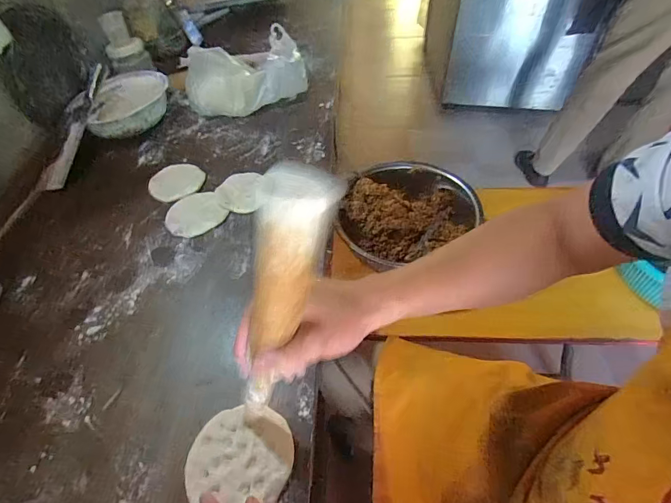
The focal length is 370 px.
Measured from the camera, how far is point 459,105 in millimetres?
2236

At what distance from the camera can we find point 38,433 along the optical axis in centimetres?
40.6

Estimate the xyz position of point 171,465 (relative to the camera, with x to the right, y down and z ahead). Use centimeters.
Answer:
(-17.4, 22.7, 38.1)

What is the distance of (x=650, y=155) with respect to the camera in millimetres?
298

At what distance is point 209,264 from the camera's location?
57.5 centimetres

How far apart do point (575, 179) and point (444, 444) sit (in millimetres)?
1760

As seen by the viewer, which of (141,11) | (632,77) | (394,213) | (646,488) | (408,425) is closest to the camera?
(646,488)

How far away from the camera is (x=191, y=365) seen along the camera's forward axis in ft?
1.514

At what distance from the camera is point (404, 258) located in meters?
0.740

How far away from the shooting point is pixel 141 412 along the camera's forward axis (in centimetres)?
41.8

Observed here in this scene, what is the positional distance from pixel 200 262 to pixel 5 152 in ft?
1.544

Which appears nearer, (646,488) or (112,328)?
(646,488)

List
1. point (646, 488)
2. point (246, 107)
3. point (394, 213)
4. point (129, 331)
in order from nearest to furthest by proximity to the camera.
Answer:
1. point (646, 488)
2. point (129, 331)
3. point (394, 213)
4. point (246, 107)

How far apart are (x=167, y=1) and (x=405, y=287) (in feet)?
4.032

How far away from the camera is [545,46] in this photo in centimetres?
200.3

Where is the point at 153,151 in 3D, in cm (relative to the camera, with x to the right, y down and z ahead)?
(-39.5, -21.5, 79.5)

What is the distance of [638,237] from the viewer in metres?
0.297

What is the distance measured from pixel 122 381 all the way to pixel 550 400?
20.51 inches

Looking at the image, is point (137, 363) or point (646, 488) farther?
point (137, 363)

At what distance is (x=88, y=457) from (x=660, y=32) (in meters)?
1.707

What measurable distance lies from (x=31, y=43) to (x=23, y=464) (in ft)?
2.781

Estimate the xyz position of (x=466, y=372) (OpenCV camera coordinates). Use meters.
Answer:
(0.193, 0.180, 0.563)

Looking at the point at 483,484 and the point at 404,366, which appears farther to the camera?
the point at 404,366
